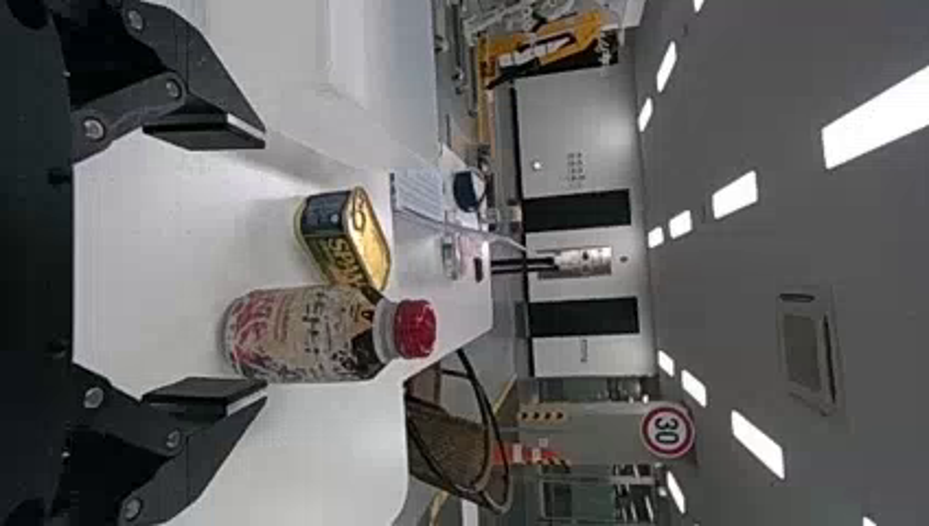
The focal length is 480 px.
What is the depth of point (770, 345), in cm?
386.9
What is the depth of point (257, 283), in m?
0.348
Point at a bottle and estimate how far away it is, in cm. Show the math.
Location: (307, 334)
Edges: (224, 334), (434, 334)
Apparent size = 434 - 224 = 210 px
Actual size: about 13.4 cm
Depth = focal length * actual size / apparent size = 480 * 13.4 / 210 = 30.6 cm
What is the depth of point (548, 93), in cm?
826.2
